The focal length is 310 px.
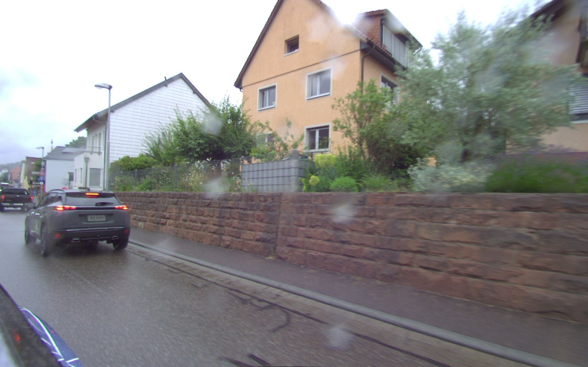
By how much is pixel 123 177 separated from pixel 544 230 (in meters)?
17.1

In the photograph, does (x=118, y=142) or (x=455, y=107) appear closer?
(x=455, y=107)

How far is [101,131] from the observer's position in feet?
83.3

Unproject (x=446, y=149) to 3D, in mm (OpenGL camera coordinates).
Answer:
(3084, 627, -5988)

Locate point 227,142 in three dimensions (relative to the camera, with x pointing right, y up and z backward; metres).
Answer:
(-2.54, 1.60, -12.44)

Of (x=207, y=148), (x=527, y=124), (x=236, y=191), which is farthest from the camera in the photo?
(x=207, y=148)

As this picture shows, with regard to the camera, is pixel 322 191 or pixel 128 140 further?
pixel 128 140

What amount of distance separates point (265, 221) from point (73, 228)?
4.05 m

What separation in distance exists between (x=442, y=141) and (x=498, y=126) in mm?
991

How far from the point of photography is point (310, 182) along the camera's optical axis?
7716mm

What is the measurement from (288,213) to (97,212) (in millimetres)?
4203

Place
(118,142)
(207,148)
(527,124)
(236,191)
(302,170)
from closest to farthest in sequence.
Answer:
(527,124)
(302,170)
(236,191)
(207,148)
(118,142)

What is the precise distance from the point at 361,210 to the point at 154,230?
8306 millimetres

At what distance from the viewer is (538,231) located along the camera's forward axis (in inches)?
150

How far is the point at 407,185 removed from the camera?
20.8 feet

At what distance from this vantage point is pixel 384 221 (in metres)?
5.12

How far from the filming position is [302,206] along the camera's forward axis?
6.41 meters

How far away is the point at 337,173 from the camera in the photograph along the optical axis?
730cm

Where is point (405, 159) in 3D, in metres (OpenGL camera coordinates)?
(3.66, 0.70, -9.68)

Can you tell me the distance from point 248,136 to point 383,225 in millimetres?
9070

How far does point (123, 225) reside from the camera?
7052 millimetres

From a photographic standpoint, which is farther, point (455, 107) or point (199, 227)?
point (199, 227)

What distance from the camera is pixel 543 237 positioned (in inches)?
147
